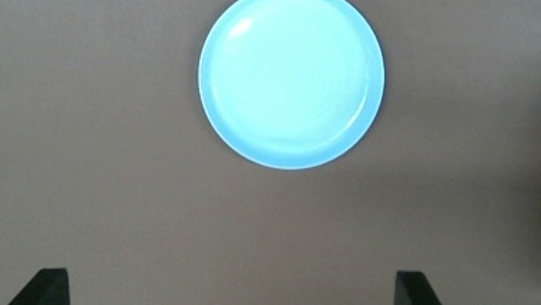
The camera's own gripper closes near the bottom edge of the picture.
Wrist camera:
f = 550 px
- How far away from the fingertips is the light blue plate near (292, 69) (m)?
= 0.412
